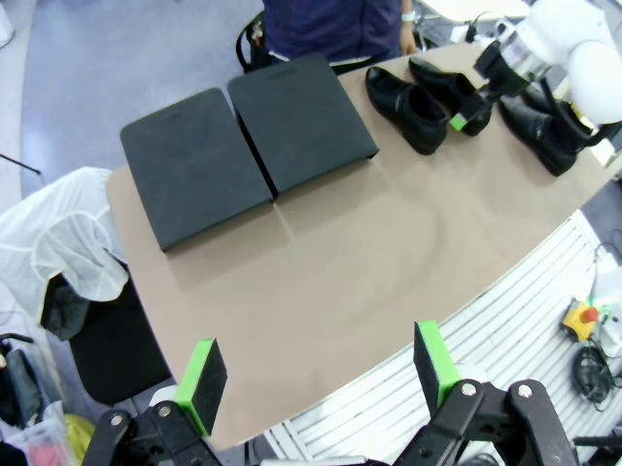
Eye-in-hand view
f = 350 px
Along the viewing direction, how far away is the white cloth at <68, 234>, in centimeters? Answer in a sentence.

Measured from the camera, the white cloth at <68, 234> is 86.5 cm away.

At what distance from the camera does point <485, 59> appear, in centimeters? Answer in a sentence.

Point <485, 59> has a depth from the camera of 47.7 cm.

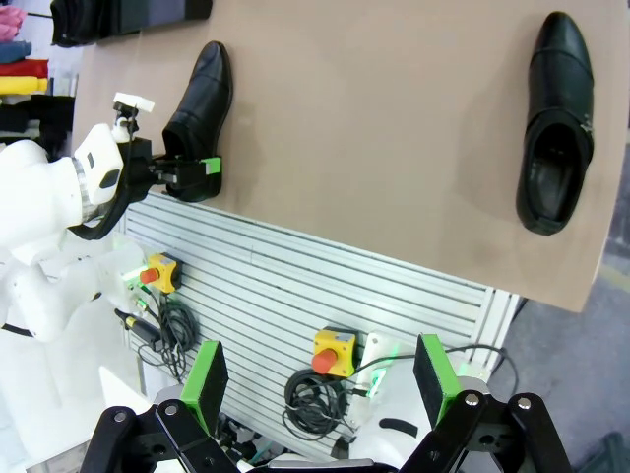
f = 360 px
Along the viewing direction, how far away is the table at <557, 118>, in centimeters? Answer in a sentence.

Measured from the camera, the table at <557, 118> is 27.1 cm away.

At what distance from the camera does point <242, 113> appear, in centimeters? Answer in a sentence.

Point <242, 113> has a depth from the camera of 54.9 cm.

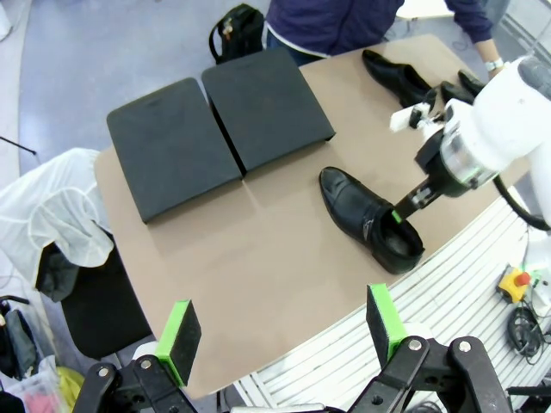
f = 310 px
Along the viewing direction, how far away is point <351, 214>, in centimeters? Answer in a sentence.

Measured from the camera, point <351, 214> is 60.3 cm away.

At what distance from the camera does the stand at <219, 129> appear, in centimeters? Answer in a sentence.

The stand at <219, 129> has a depth from the camera of 63.7 cm.

